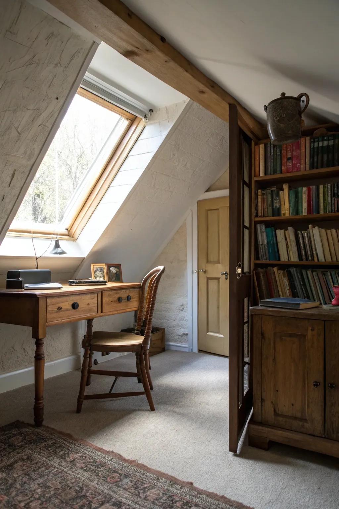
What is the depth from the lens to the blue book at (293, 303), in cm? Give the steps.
Edge pixels: (259, 302), (320, 304)
Real span across the view: about 32.2 cm
Apparent span = sqrt((320 - 259)^2 + (304 - 302)^2) = 61 px
Focal length: about 360 px
Distance from the camera = focal length * real span / apparent span = 360 * 32.2 / 61 = 190.0 cm
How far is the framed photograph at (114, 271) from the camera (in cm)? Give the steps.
Edge pixels: (114, 263), (114, 282)
Real span across the view: about 17.2 cm
Apparent span = 282 - 263 = 19 px
Distance from the camera = focal length * real span / apparent span = 360 * 17.2 / 19 = 325.9 cm
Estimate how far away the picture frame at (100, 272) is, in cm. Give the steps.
Edge pixels: (99, 263), (99, 280)
Real span across the view: about 14.8 cm
Apparent span = 280 - 263 = 17 px
Distance from the camera = focal length * real span / apparent span = 360 * 14.8 / 17 = 313.4 cm
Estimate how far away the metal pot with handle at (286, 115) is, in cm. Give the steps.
Edge pixels: (283, 92), (283, 144)
Real span across the view: about 26.2 cm
Apparent span = 144 - 92 = 52 px
Distance from the camera = focal length * real span / apparent span = 360 * 26.2 / 52 = 181.4 cm
